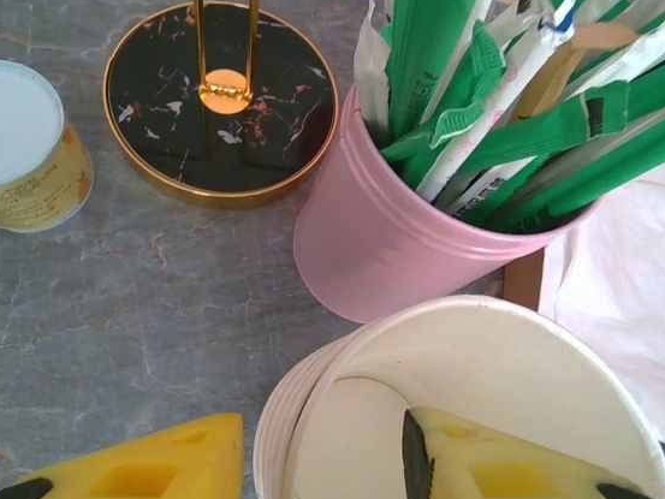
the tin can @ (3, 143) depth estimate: 23.2 cm
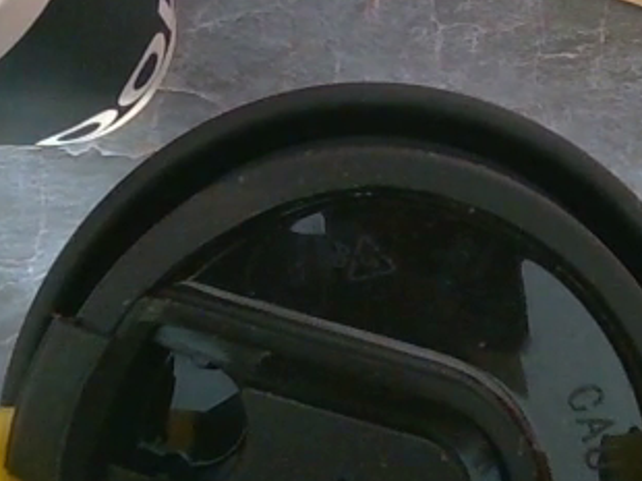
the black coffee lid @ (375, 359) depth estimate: 8.4 cm
